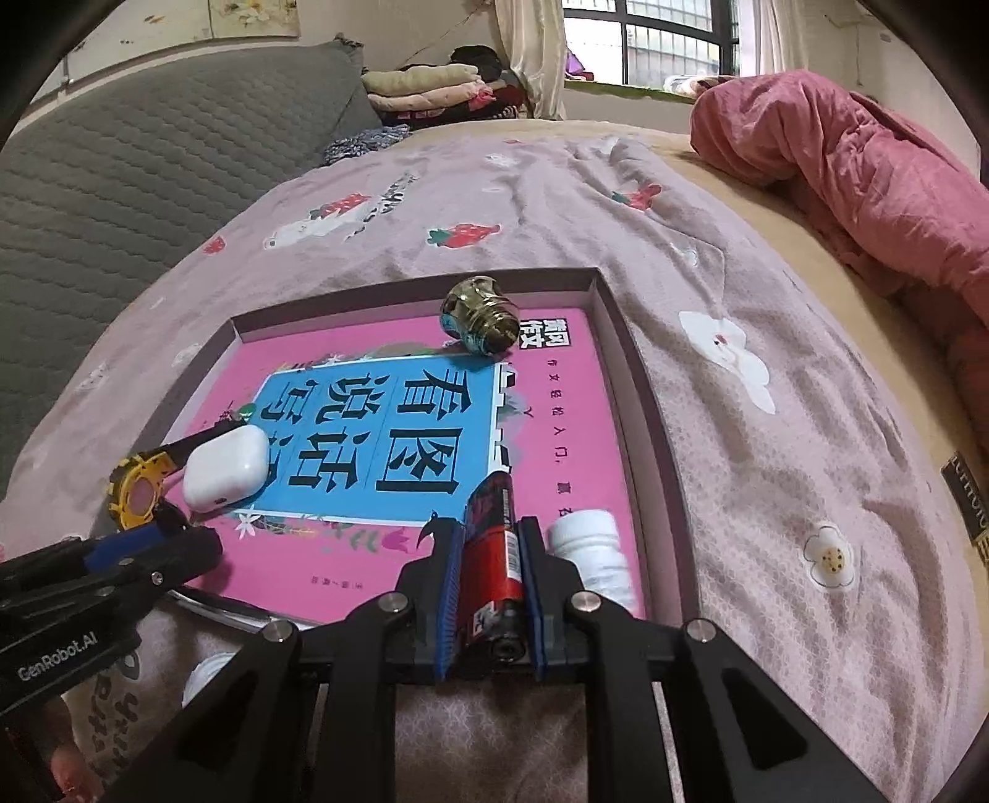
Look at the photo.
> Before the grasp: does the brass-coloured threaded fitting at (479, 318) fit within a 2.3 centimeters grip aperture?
No
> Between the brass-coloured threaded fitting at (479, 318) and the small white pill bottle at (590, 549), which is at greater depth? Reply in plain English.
Between the brass-coloured threaded fitting at (479, 318) and the small white pill bottle at (590, 549), the object deeper in the scene is the brass-coloured threaded fitting.
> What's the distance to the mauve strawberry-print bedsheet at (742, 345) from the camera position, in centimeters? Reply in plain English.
The depth of the mauve strawberry-print bedsheet at (742, 345) is 22.4 centimeters.
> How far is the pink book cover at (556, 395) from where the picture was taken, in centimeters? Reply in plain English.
Relative to the camera, the pink book cover at (556, 395) sits at a depth of 19.6 centimeters.
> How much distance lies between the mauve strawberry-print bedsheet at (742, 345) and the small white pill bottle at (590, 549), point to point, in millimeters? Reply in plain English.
The distance of the mauve strawberry-print bedsheet at (742, 345) from the small white pill bottle at (590, 549) is about 211 millimeters.
